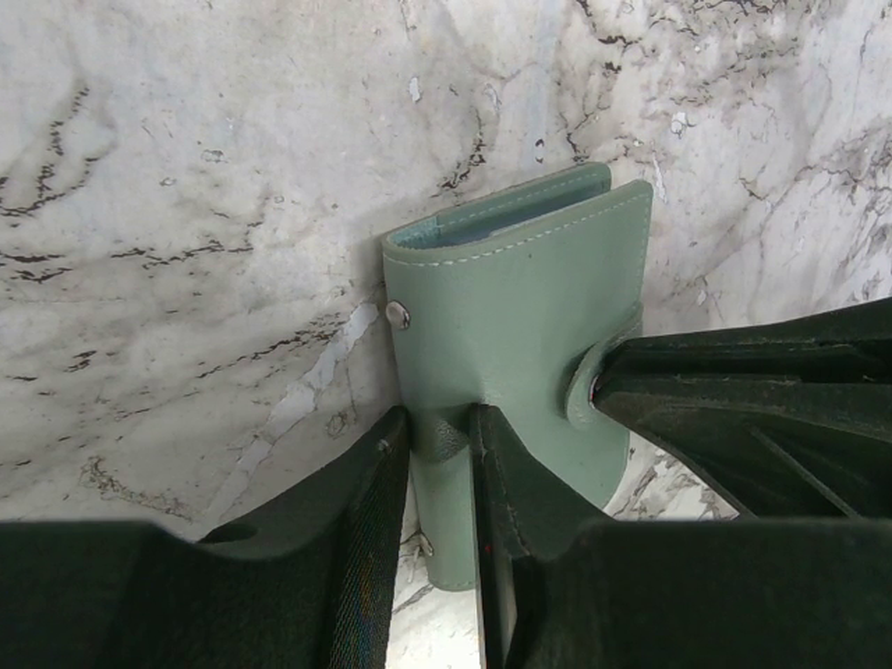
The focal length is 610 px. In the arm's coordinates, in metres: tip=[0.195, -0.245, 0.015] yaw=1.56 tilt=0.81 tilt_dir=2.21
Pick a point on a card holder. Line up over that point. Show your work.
Card holder: pixel (513, 301)
Going straight down, the gripper lands at: (438, 417)
Gap right in the picture ≈ 0.014 m
Gap up in the picture ≈ 0.030 m
Picture right, in the arm's axes = (cos(yaw), sin(yaw)) = (cos(1.56), sin(1.56)) = (0.011, 1.000)
Picture up, in the arm's axes = (-sin(yaw), cos(yaw)) = (-1.000, 0.011)
Move = gap right · picture right + gap up · picture up = 0.014 · (0.011, 1.000) + 0.030 · (-1.000, 0.011) = (-0.030, 0.014) m
Goal = tip + move = (0.195, -0.245) + (-0.030, 0.014) = (0.165, -0.231) m
Length of the move = √((-0.030)² + 0.014²) = 0.033 m
Lined up already (within 0.02 m)? 0.033 ≥ 0.02, so no
